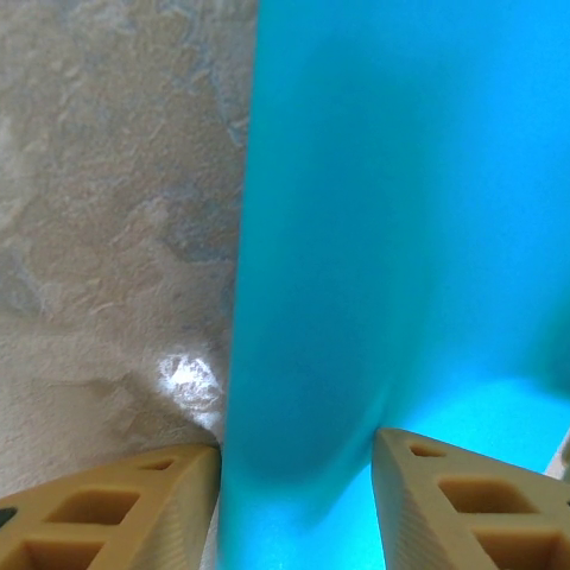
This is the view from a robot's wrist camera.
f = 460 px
is the teal sheet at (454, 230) left of the jaws
Answer: No.
If I'm looking through this camera, how far away is the teal sheet? Use millimeters. Digits only.
Answer: 75
I want to point straight at the teal sheet. In my camera view, up or down?
Answer: up
